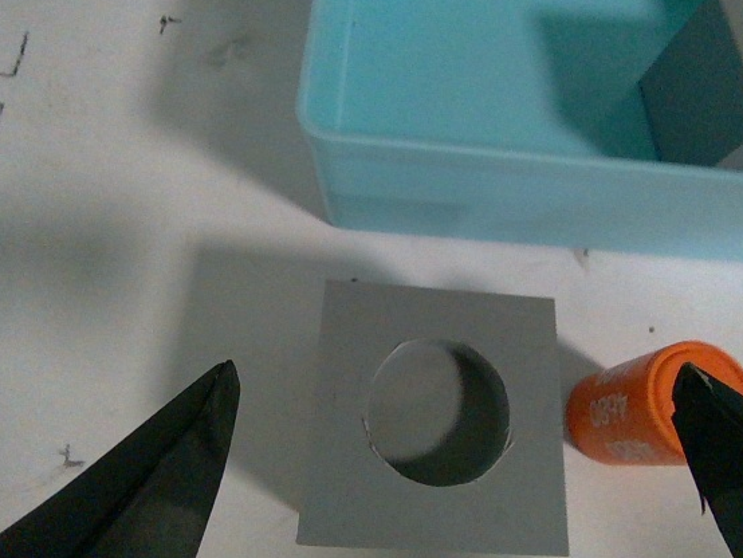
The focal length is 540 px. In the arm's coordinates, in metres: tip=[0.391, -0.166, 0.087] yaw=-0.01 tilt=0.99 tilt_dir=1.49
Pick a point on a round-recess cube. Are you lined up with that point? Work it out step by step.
Round-recess cube: at (357, 462)
Going straight down, the gripper lands at: (382, 439)
Offset right in the image ≈ -0.009 m
Offset up in the image ≈ -0.008 m
Image right, in the arm's axes = (cos(yaw), sin(yaw)) = (cos(-0.01), sin(-0.01)) = (1.000, -0.010)
Image up, in the arm's axes = (-sin(yaw), cos(yaw)) = (0.010, 1.000)
Move = offset right × image right + offset up × image up = -0.009 × (1.000, -0.010) + (-0.008) × (0.010, 1.000) = (-0.009, -0.008) m
Target = tip + move = (0.391, -0.166) + (-0.009, -0.008) = (0.382, -0.174) m
Distance to move = √((-0.009)² + (-0.008)²) = 0.012 m
Lined up (within 0.02 m)? 0.012 < 0.02, so yes
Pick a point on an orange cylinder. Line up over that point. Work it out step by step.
Orange cylinder: at (633, 412)
Going straight down, the gripper lands at: (382, 439)
Offset right in the image ≈ 0.097 m
Offset up in the image ≈ 0.013 m
Image right, in the arm's axes = (cos(yaw), sin(yaw)) = (cos(-0.01), sin(-0.01)) = (1.000, -0.010)
Image up, in the arm's axes = (-sin(yaw), cos(yaw)) = (0.010, 1.000)
Move = offset right × image right + offset up × image up = 0.097 × (1.000, -0.010) + 0.013 × (0.010, 1.000) = (0.097, 0.012) m
Target = tip + move = (0.391, -0.166) + (0.097, 0.012) = (0.488, -0.154) m
Distance to move = √(0.097² + 0.012²) = 0.098 m
Already lined up (within 0.02 m)? 0.098 ≥ 0.02, so no
